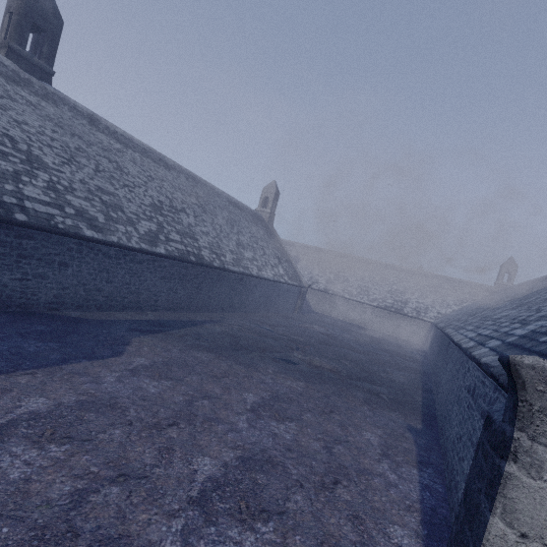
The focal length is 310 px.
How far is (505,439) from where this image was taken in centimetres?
300

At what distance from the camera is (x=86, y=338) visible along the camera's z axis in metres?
9.65

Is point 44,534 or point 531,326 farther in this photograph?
point 531,326

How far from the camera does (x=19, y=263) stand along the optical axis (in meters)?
10.3

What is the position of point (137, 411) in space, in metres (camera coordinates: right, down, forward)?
(-2.75, 2.81, 6.36)

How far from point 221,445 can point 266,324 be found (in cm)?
1499

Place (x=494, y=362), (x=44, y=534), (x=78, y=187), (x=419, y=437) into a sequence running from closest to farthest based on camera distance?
(x=44, y=534) < (x=494, y=362) < (x=419, y=437) < (x=78, y=187)

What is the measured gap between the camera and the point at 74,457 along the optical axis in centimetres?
468

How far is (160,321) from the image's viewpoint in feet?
46.6

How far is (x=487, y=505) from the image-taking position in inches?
116

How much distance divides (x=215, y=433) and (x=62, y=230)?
8.95 m

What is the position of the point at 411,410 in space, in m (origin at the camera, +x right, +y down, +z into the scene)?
(4.98, 4.95, 10.94)

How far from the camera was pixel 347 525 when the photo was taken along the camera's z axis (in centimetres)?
465

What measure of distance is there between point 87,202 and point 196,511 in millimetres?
12376

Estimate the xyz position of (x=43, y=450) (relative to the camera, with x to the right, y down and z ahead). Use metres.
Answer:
(-3.40, 2.63, 4.69)

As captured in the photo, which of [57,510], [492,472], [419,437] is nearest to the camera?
[492,472]

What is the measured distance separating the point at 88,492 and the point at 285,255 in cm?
2986

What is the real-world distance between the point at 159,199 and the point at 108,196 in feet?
12.7

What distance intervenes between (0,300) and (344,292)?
115ft

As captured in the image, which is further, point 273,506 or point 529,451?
point 273,506

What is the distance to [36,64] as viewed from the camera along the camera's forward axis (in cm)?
1493

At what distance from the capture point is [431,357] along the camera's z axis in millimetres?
22721
